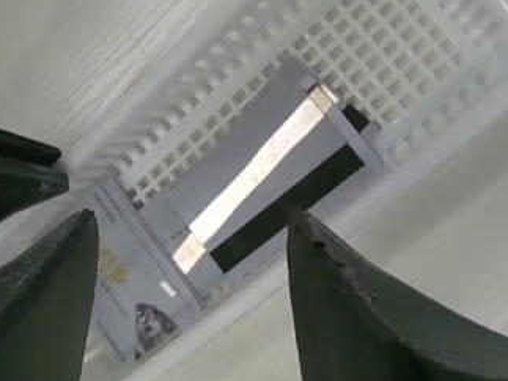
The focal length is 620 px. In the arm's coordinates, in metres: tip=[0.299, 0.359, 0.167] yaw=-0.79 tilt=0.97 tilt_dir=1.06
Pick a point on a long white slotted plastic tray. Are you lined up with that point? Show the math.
Long white slotted plastic tray: at (422, 33)
Going straight down, the gripper lands at: (315, 196)
Gap right in the picture ≈ 0.048 m
Gap up in the picture ≈ 0.072 m
Picture right, in the arm's axes = (cos(yaw), sin(yaw)) = (cos(-0.79), sin(-0.79)) = (0.704, -0.710)
Picture up, in the arm's axes = (-sin(yaw), cos(yaw)) = (0.710, 0.704)
Move = gap right × picture right + gap up × picture up = 0.048 × (0.704, -0.710) + 0.072 × (0.710, 0.704) = (0.085, 0.017) m
Target = tip + move = (0.299, 0.359) + (0.085, 0.017) = (0.384, 0.376) m
Length of the move = √(0.085² + 0.017²) = 0.087 m
Lined up (within 0.02 m)? 0.087 ≥ 0.02, so no
